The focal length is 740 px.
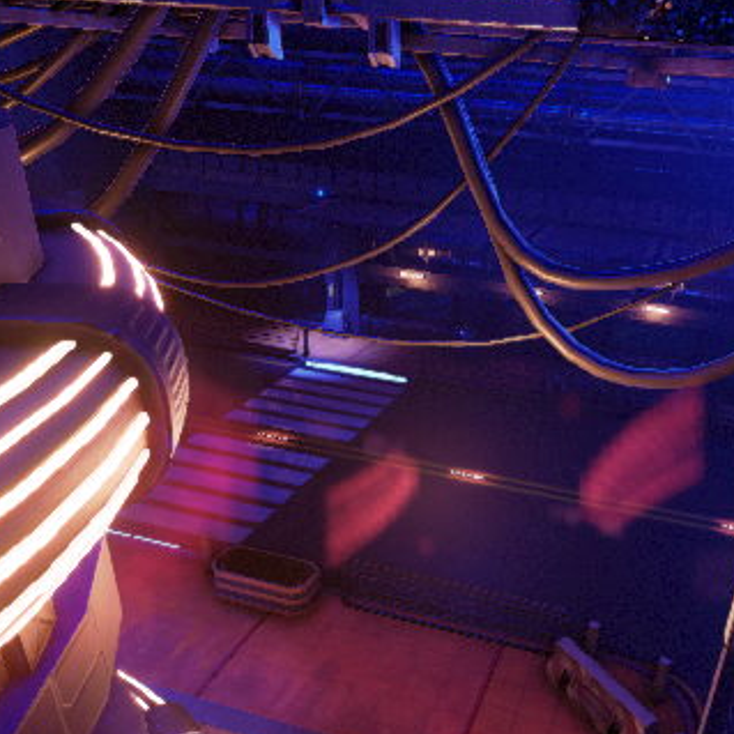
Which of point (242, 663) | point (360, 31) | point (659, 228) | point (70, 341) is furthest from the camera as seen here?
point (360, 31)

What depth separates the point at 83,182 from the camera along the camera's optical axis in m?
33.6

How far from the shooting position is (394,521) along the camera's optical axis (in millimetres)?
19391

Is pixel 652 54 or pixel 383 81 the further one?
pixel 383 81

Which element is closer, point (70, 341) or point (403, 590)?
point (70, 341)

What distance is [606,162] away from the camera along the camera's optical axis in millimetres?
28119

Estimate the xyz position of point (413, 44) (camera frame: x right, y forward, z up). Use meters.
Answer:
(0.45, 6.56, 2.57)

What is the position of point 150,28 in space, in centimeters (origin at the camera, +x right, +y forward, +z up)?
(-197, 818, 315)

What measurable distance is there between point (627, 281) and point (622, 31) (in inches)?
83.2

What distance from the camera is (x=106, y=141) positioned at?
3453cm

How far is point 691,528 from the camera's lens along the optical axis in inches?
736

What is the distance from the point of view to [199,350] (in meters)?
31.8

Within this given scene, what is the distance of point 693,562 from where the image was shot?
17.2 metres

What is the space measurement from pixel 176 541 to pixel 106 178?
20.8 meters

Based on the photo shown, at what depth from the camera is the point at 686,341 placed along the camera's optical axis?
28.2 m

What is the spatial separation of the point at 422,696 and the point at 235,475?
407 inches

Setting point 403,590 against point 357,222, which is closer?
point 403,590

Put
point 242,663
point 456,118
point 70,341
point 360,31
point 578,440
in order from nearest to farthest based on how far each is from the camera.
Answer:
1. point 70,341
2. point 456,118
3. point 242,663
4. point 578,440
5. point 360,31

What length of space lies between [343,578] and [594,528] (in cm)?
693

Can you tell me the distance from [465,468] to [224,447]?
7.47 meters

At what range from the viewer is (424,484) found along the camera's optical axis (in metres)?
21.2

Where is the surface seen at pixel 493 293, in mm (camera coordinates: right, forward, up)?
(5314, 30365, 2838)

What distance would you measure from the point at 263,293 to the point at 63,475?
33456mm
